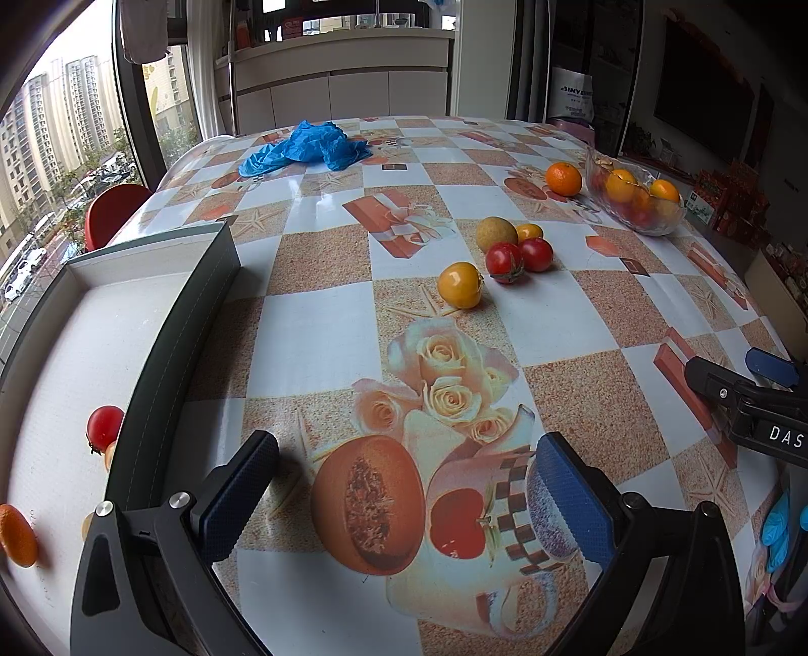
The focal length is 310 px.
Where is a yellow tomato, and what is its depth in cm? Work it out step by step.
Location: (460, 284)
Opposite edges: (459, 262), (459, 309)
Size in the image = 309 - 262 = 47 px
True size ~ 2.3 cm
Distance from the camera = focal length * true size / size in the image = 310 * 2.3 / 47 = 15.2 cm
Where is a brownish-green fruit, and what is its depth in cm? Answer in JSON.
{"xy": [496, 232], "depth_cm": 17.2}
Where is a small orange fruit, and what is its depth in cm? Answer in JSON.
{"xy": [529, 231], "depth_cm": 18.2}
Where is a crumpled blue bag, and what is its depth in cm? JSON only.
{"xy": [308, 149], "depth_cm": 28.2}
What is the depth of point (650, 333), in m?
0.151
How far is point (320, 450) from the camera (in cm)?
11.2
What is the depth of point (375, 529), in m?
0.094
